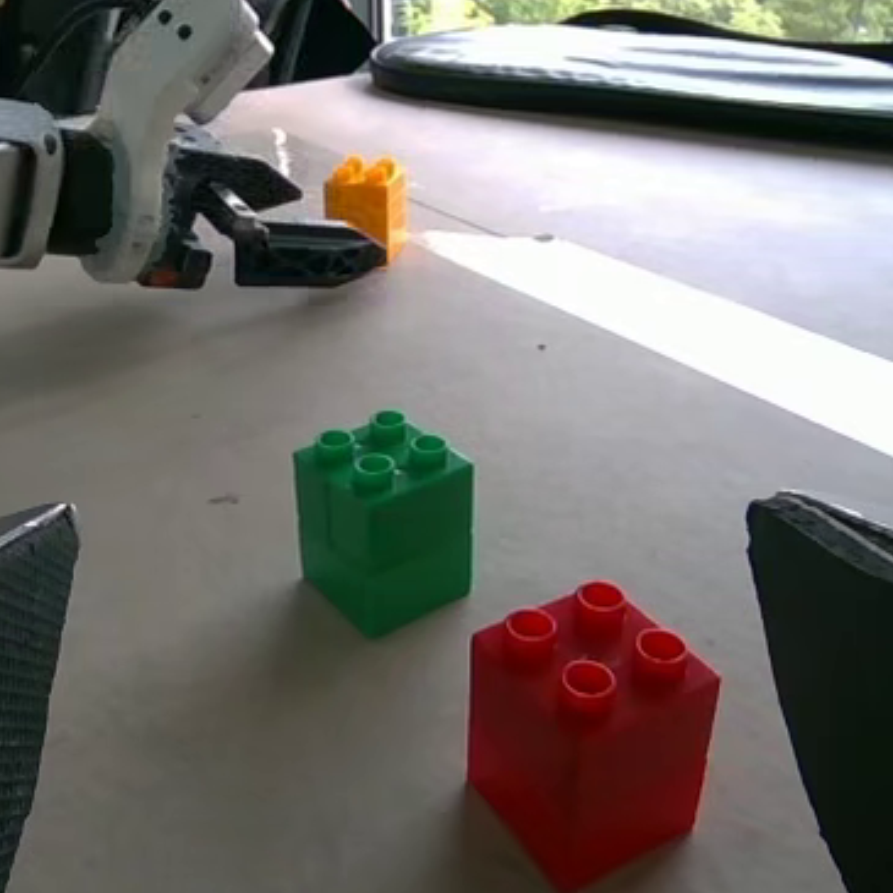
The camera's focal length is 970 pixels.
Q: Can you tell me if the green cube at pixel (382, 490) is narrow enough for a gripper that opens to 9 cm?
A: Yes
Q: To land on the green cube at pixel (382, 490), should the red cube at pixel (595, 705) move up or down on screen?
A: Up
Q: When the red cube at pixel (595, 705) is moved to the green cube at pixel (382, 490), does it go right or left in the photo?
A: Left
